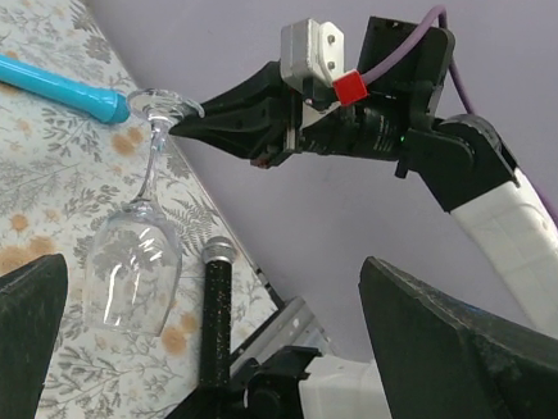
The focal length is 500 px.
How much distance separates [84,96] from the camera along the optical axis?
2.239ft

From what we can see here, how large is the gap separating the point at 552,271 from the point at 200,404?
408 mm

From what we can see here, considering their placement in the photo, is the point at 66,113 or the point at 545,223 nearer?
the point at 545,223

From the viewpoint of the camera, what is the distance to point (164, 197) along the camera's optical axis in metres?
0.757

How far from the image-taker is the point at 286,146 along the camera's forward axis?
0.414 metres

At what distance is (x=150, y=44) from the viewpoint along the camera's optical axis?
87.3cm

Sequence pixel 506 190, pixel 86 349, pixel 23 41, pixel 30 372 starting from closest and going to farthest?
pixel 30 372 → pixel 506 190 → pixel 86 349 → pixel 23 41

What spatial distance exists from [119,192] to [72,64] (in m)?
0.228

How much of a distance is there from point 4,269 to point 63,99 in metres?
0.274

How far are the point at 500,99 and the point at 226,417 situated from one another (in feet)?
1.700

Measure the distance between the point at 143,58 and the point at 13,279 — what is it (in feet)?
2.768

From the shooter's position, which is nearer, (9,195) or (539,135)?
(9,195)

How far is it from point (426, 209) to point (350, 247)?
135mm

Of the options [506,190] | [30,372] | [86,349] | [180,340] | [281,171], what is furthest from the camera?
[281,171]

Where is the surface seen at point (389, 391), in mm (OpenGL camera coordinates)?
(27, -46, -130)

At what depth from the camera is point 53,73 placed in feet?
2.153

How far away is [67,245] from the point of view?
582 mm

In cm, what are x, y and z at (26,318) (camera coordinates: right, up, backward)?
(-6.0, -2.6, -11.4)

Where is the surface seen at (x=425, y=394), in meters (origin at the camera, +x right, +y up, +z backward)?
(0.030, -0.038, -0.108)

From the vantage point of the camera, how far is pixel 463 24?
0.639 metres

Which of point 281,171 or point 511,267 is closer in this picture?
point 511,267

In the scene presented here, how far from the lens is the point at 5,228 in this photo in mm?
529

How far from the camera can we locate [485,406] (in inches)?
3.36
